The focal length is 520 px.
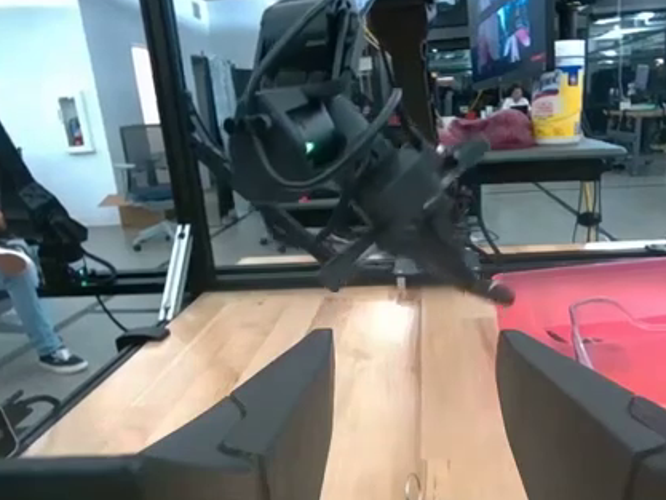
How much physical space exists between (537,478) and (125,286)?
84.9 cm

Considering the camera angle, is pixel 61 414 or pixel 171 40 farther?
pixel 171 40

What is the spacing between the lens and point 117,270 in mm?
891

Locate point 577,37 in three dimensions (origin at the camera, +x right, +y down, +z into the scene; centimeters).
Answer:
(51.6, -44.9, 105.8)

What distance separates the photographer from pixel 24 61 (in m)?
4.620

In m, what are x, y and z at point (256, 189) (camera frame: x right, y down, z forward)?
(-0.054, -0.043, 0.376)

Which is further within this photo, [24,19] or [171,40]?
[24,19]

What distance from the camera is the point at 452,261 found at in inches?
16.99

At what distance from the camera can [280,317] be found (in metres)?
0.687

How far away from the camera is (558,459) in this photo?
0.076 m

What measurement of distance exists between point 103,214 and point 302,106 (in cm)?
491.6

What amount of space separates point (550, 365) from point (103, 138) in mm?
5333

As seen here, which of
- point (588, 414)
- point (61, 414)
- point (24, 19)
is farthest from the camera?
point (24, 19)

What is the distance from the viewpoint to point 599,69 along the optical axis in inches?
189.57

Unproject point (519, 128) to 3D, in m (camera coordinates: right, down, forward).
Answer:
(0.401, -0.260, 1.083)

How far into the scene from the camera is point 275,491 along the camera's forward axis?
6.2 centimetres

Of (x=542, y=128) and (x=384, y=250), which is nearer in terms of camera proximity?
(x=384, y=250)

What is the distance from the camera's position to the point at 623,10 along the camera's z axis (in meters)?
4.673

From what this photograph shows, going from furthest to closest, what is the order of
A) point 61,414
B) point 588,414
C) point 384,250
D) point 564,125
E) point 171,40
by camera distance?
point 564,125
point 171,40
point 61,414
point 384,250
point 588,414

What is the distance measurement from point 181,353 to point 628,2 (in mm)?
5563

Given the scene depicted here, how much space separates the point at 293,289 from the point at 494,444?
1.477ft

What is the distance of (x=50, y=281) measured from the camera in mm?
856

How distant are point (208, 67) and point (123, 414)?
4.959 metres
